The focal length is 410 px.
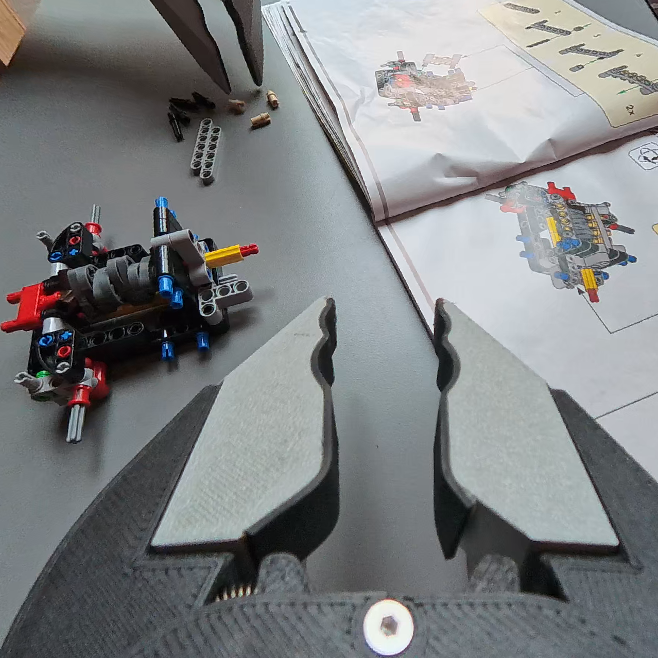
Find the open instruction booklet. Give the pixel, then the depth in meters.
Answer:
(454, 148), 0.216 meters

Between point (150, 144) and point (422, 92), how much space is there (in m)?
0.18

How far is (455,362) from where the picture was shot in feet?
0.33

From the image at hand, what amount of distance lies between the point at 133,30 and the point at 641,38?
38.4 centimetres

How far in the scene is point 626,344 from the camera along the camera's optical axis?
155 mm

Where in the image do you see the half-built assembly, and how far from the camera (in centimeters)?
[122,292], 20.0 centimeters

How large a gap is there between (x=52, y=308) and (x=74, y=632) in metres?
0.18

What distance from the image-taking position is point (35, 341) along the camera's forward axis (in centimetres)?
20.7

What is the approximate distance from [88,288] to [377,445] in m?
0.14

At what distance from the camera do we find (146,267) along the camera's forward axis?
199 mm

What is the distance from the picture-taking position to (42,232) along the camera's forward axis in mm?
230

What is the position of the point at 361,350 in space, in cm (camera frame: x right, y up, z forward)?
(1.7, -1.0, 18.6)

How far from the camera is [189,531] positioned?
0.219 ft

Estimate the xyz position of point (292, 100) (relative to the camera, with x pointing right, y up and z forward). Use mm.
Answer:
(-20, 153, 292)

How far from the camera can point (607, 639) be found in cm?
4.3

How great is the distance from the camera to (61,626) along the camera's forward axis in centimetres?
5.7
